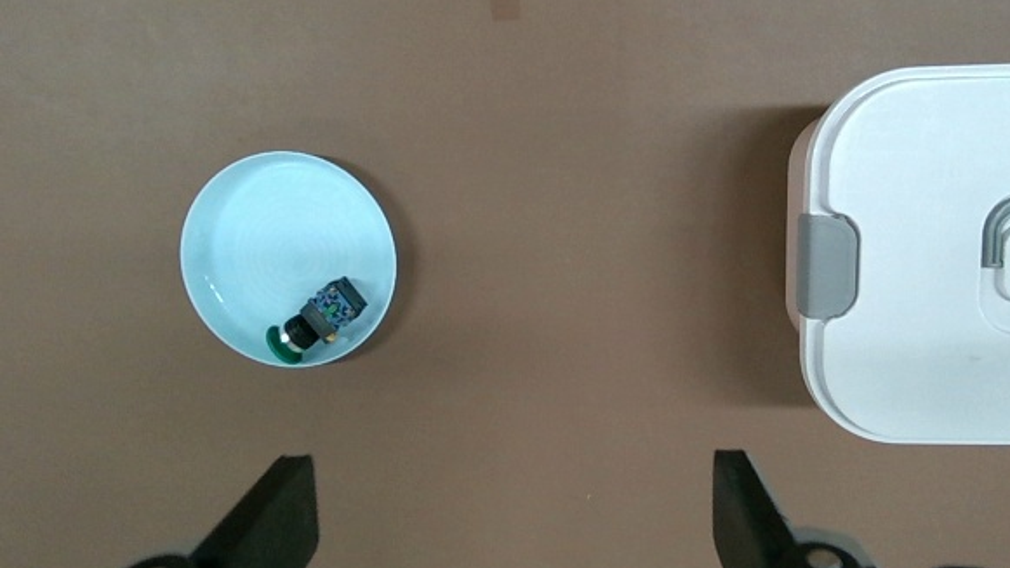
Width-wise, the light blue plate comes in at 7.4 inches.
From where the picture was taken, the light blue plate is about 22.8 inches away.
